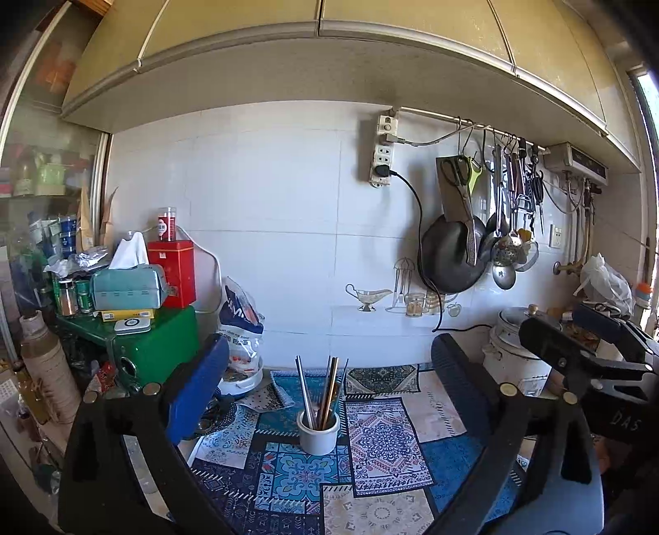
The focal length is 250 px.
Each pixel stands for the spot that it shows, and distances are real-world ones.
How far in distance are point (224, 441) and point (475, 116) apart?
3.489 feet

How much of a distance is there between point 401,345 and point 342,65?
76.6 cm

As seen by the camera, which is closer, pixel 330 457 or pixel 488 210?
pixel 330 457

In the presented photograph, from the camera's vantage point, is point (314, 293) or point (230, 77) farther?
point (314, 293)

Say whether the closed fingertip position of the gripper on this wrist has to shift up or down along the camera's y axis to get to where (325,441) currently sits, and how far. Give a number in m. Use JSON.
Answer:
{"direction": "down", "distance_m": 0.336}

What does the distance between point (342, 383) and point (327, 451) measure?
0.29 meters

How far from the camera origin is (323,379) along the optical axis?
28.72 inches

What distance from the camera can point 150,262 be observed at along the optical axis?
1.929 ft

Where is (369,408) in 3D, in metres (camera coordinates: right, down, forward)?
(0.109, 0.400, 0.622)

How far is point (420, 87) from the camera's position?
467 mm

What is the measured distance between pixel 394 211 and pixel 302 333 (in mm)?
435

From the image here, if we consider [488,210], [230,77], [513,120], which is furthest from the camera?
[488,210]

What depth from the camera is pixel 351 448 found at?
474 mm

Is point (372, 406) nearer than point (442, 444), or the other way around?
point (442, 444)

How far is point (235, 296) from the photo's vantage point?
0.60m

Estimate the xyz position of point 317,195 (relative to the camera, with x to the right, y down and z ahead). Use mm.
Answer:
(-33, -185, 653)

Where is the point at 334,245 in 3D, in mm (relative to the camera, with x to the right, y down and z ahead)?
(12, -54, 677)

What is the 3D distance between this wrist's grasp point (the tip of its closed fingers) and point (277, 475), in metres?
0.48

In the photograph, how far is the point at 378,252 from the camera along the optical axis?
681mm

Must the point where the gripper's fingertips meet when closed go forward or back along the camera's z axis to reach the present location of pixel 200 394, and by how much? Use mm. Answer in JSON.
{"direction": "back", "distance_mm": 46}

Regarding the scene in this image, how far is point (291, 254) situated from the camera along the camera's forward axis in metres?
0.68

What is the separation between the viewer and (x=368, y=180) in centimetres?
64.5

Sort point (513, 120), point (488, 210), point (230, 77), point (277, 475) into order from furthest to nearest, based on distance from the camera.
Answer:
point (488, 210)
point (513, 120)
point (230, 77)
point (277, 475)

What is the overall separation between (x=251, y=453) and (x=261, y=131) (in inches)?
32.13

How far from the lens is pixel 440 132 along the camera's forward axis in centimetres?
60.8

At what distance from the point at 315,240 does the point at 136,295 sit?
0.49m

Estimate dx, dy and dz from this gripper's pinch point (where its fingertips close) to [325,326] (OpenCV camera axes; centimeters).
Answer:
(-1.2, 14.2, 58.8)
